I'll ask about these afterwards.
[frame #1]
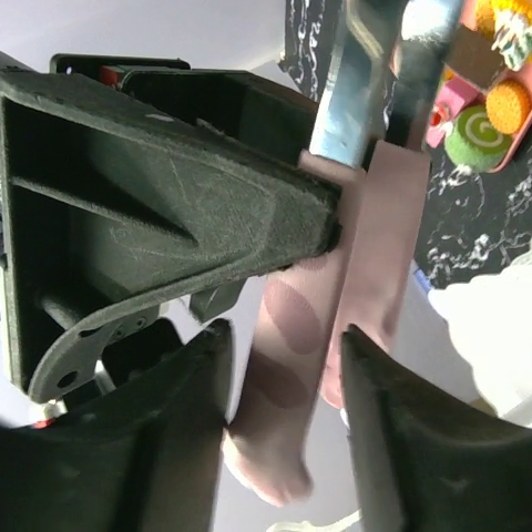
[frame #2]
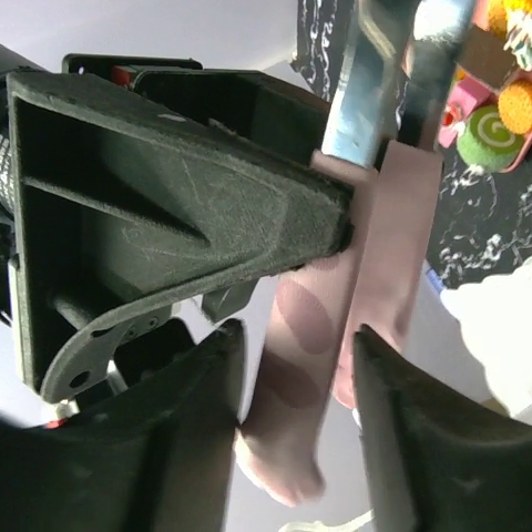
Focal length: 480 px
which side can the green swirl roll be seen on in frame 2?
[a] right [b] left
a
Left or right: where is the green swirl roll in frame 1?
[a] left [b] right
b
